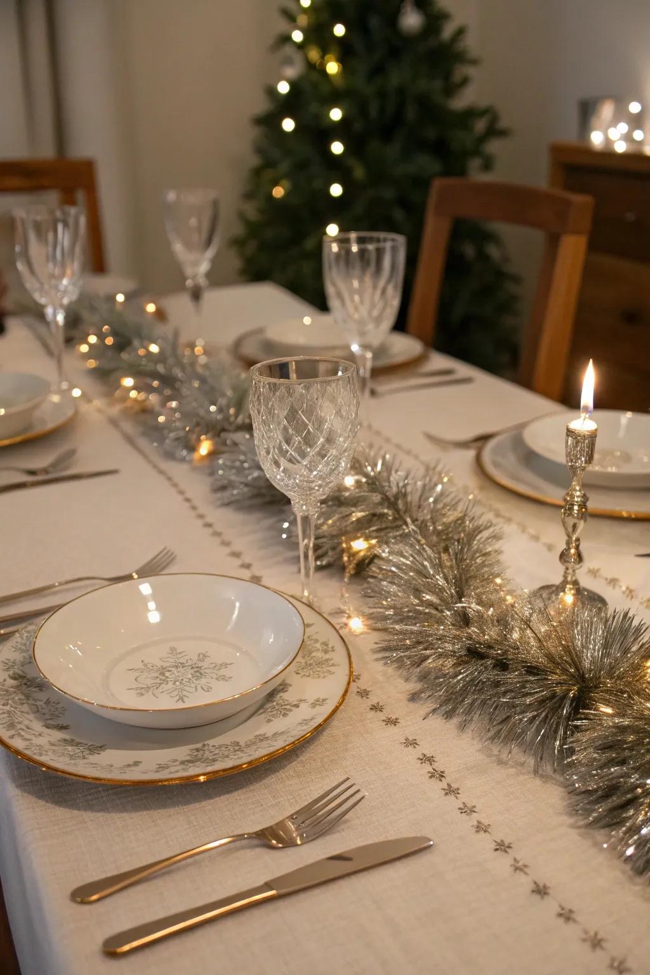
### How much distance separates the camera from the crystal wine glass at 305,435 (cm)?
Looks like 105.9 centimetres.

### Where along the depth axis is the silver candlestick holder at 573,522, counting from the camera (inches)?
Somewhere near 42.4 inches.

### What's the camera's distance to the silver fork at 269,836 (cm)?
Roughly 91.1 centimetres from the viewpoint.

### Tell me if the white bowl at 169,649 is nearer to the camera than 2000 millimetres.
Yes

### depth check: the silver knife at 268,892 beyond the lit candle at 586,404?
No

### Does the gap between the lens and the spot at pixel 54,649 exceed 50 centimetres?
Yes

